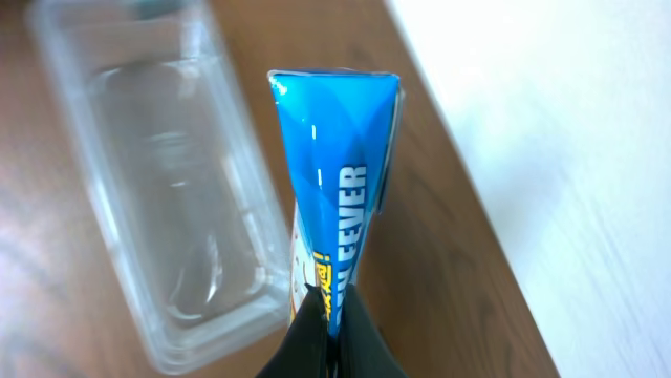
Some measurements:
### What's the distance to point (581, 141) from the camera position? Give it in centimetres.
Approx. 37.5 cm.

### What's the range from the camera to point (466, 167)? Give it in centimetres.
Approx. 53.2 cm.

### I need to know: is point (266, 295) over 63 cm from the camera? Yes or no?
No.

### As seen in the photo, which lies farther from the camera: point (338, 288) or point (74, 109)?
Point (74, 109).

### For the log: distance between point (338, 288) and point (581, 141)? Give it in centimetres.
Approx. 41.4 cm.

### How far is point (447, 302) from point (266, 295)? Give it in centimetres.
Approx. 25.9 cm.

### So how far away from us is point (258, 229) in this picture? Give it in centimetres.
Approx. 39.8 cm.

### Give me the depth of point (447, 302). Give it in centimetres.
Approx. 48.2 cm.

